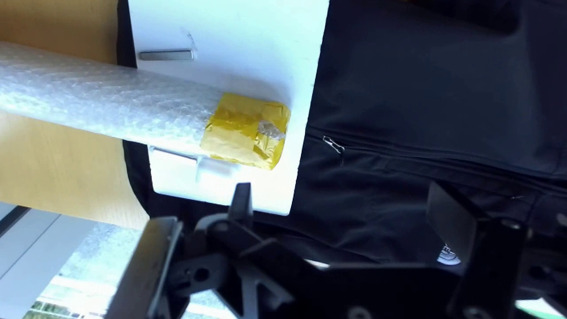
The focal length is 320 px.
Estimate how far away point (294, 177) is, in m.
0.423
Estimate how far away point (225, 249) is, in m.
0.106
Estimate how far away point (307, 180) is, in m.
0.426
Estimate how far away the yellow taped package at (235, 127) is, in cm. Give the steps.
Actual size ≈ 7.7 cm
Opposite edges: (208, 122), (284, 138)
Apparent size = √((284 − 208)² + (138 − 122)²) = 78 px
Depth = focal length × actual size / apparent size = 320 × 7.7 / 78 = 31.6 cm
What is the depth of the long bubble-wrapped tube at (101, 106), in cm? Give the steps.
Actual size ≈ 7.2 cm
Opposite edges: (96, 132), (112, 64)
Apparent size = √((112 − 96)² + (132 − 64)²) = 70 px
Depth = focal length × actual size / apparent size = 320 × 7.2 / 70 = 32.9 cm
